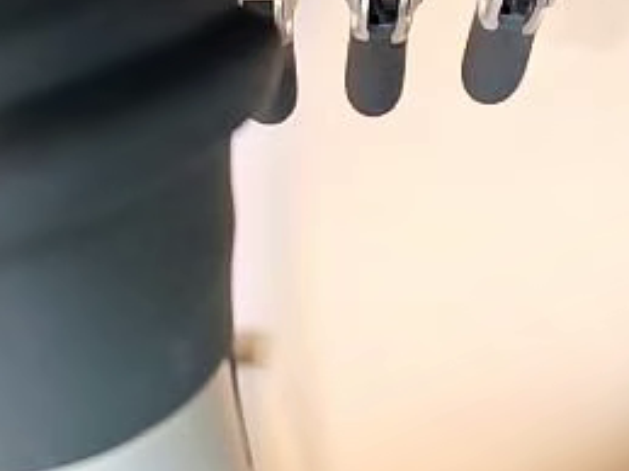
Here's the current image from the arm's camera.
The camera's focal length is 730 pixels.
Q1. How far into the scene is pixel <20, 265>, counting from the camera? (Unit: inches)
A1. ~2 inches

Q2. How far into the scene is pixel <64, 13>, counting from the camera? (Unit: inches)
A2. ~2 inches

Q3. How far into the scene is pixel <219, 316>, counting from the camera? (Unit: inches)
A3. ~3 inches

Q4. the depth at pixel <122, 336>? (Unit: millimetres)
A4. ~62 millimetres

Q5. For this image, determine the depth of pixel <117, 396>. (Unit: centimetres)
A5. ~6 centimetres

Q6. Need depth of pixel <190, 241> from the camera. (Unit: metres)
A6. ~0.06 metres

